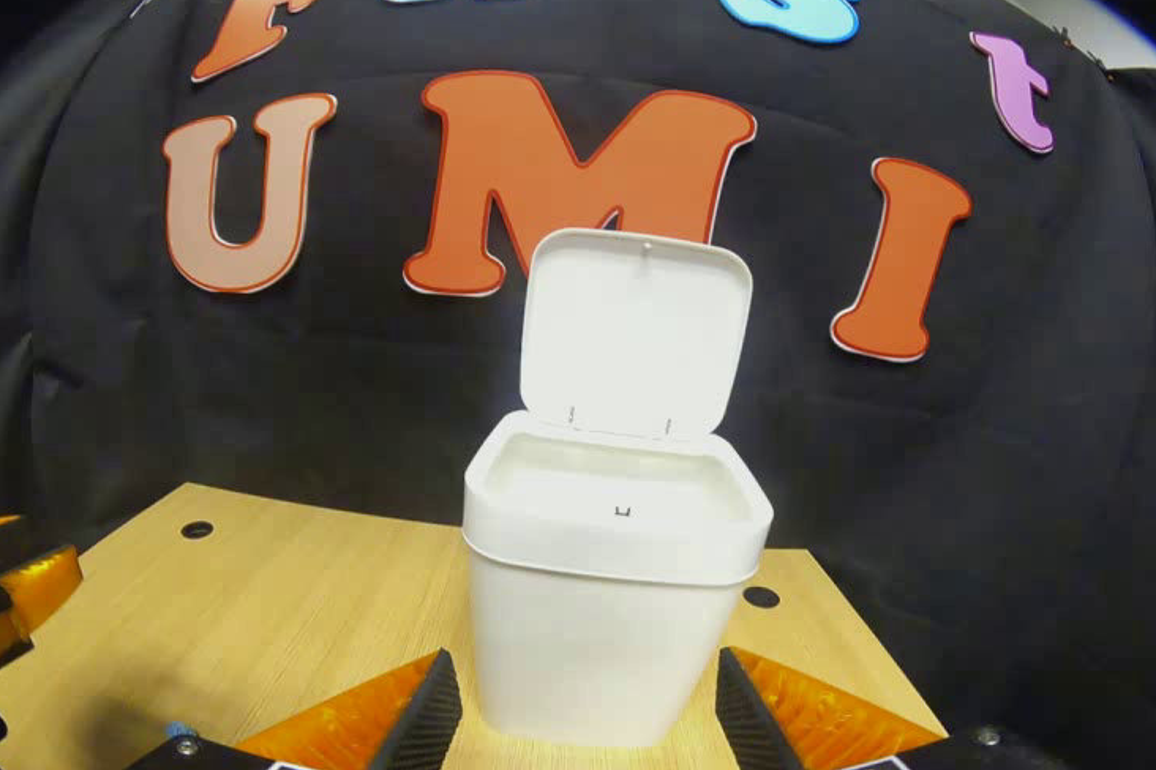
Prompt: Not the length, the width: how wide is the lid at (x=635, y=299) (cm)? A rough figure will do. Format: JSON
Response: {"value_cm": 19}

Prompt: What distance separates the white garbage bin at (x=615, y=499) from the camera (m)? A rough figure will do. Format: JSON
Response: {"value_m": 0.46}

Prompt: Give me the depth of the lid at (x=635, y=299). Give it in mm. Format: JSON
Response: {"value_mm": 412}

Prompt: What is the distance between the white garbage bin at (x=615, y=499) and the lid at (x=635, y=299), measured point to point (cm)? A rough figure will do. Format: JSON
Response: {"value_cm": 20}

